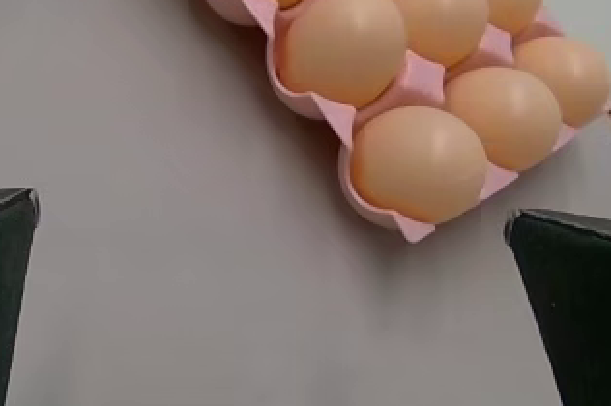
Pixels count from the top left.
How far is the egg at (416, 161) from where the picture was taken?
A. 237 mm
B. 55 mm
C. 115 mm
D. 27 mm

A.

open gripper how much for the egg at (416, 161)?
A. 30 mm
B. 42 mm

B.

